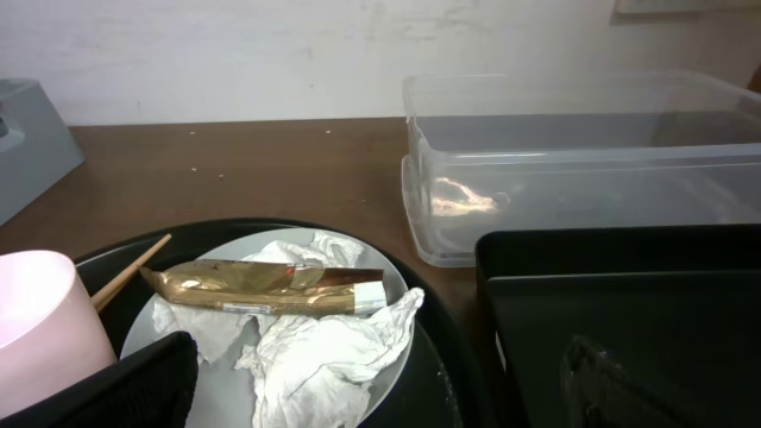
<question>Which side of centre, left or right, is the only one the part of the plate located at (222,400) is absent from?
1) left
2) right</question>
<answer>2)</answer>
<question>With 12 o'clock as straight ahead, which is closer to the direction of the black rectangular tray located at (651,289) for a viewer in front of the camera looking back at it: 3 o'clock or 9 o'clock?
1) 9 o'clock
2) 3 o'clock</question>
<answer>1)</answer>
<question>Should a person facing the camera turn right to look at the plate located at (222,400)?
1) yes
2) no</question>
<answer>1)</answer>
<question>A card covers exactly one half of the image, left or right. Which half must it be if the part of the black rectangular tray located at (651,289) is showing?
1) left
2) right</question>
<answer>1)</answer>
